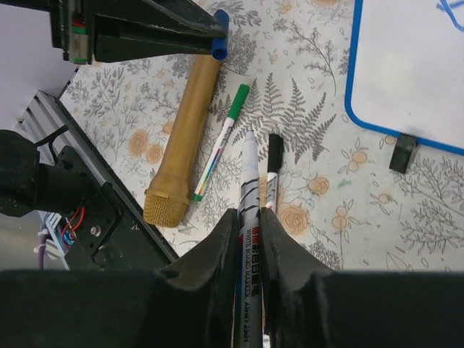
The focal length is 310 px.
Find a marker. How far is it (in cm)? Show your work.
Location: (244, 88)
Edges: (195, 201), (246, 84)
Span in the image = √((246 - 195)² + (201 - 84)²) = 128 px
Actual span ≈ 14.2 cm
Distance from the camera = focal length × actual span / span in the image = 310 × 14.2 / 128 = 34.4 cm
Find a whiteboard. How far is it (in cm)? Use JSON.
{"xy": [452, 81], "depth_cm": 20.4}
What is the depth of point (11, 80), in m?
0.588
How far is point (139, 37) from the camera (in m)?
0.195
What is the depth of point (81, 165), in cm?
46.8
